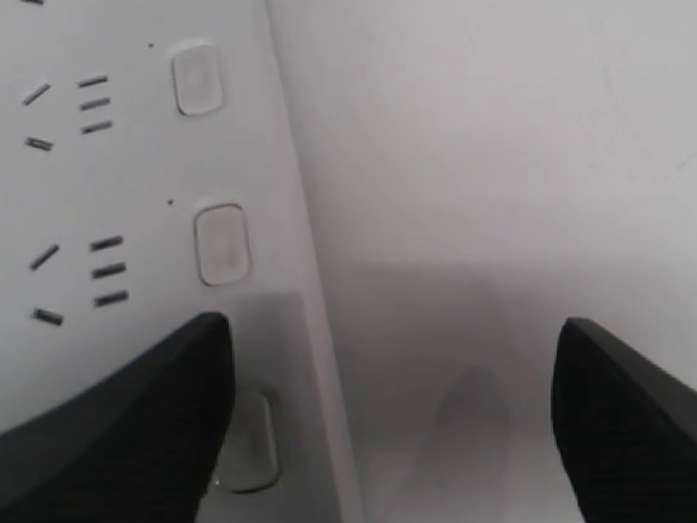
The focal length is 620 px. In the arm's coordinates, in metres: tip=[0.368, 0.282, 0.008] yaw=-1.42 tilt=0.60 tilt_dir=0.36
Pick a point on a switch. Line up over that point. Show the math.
Switch: at (249, 442)
Spot straight below the gripper: (403, 389)
Error right in the picture ~ -0.027 m
Error up in the picture ~ -0.009 m
Picture right, in the arm's axes = (cos(yaw), sin(yaw)) = (cos(-1.42), sin(-1.42)) = (0.150, -0.989)
Picture up, in the arm's axes = (-sin(yaw), cos(yaw)) = (0.989, 0.150)
Move = error right * picture right + error up * picture up = -0.027 * (0.150, -0.989) + (-0.009) * (0.989, 0.150) = (-0.013, 0.025) m
Target = tip + move = (0.368, 0.282) + (-0.013, 0.025) = (0.355, 0.307) m
Length of the move = sqrt((-0.013)**2 + 0.025**2) = 0.028 m
Lined up to begin with (within 0.02 m)? 0.028 >= 0.02, so no
